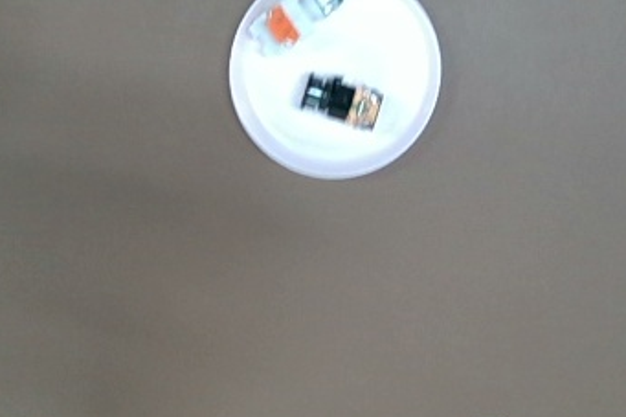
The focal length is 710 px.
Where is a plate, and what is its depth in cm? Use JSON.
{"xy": [375, 45], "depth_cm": 62.6}
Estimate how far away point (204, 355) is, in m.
0.687
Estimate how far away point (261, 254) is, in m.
0.668
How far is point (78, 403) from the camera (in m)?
0.699
